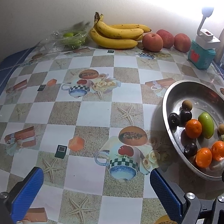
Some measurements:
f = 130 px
distance to the point at (103,73) minus distance to the point at (42,206) (mm) ... 183
the steel tray at pixel (168,100) range from camera (mm) ... 250
lens-to-point at (120,72) distance (mm) ... 334
the checked tabletop at pixel (93,113) depth value (mm) ... 263
the point at (180,143) camera depth (mm) ... 221
the point at (151,59) camera distance (mm) ... 372
distance from camera to the point at (147,173) (mm) ... 193
sensor-to-point at (19,187) distance (mm) ... 58
